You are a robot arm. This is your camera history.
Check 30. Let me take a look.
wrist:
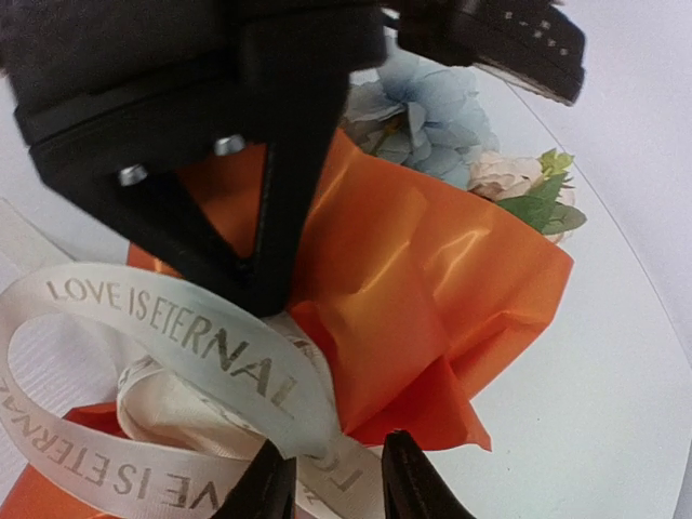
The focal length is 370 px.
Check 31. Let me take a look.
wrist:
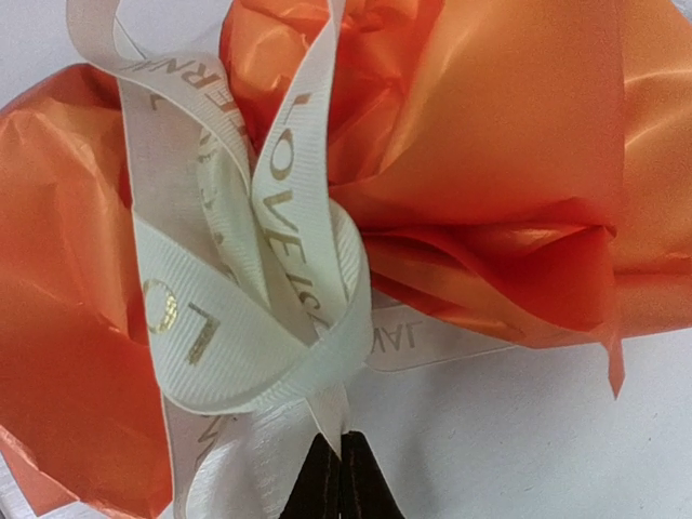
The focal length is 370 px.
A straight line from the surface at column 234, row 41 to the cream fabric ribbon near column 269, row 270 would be 6 cm long.
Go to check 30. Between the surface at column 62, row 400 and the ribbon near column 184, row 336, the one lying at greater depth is the surface at column 62, row 400.
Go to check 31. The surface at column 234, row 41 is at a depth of 8 cm.
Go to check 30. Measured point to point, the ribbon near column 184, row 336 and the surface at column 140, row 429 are 6 cm apart.
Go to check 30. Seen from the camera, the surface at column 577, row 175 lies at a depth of 42 cm.
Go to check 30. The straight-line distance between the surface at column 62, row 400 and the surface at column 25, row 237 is 9 cm.
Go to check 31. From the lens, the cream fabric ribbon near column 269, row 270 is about 7 cm away.
